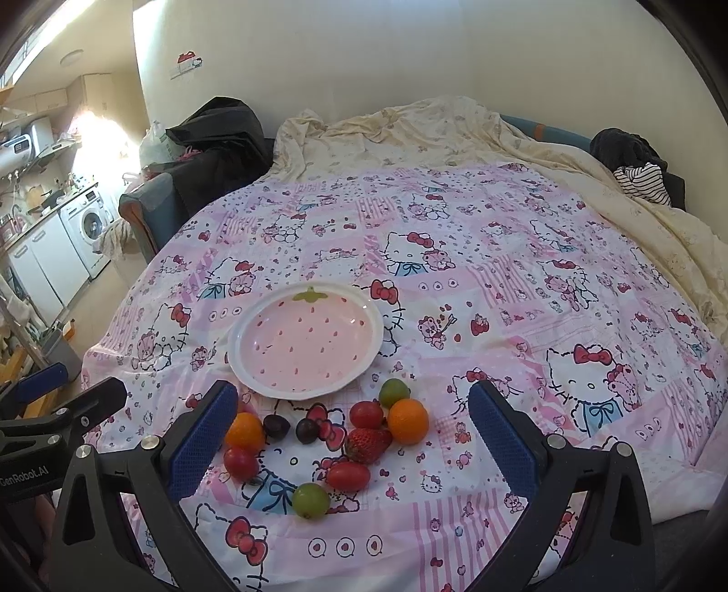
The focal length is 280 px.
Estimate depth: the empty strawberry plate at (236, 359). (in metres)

~0.322 m.

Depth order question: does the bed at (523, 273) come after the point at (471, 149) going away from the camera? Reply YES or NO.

NO.

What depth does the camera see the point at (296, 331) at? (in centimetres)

~38.3 cm.

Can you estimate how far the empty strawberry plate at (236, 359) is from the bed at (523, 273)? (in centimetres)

~43.1 cm.

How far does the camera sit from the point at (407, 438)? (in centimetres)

~22.8 cm.

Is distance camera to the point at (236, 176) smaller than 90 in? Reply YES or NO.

YES.

